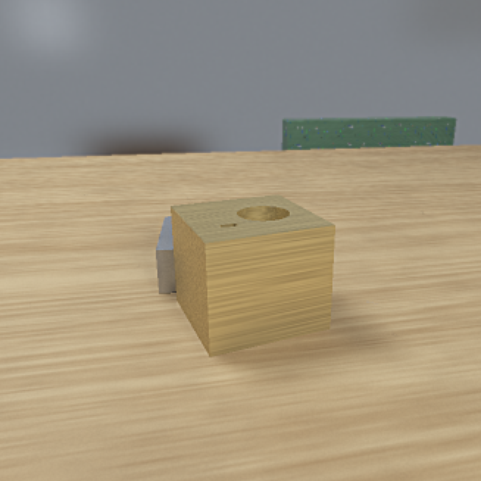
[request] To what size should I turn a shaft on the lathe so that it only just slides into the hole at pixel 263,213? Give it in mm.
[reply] 27
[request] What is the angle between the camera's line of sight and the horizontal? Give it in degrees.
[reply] 19
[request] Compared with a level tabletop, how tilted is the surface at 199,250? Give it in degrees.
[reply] 90
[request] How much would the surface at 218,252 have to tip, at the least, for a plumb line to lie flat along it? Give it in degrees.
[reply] 0
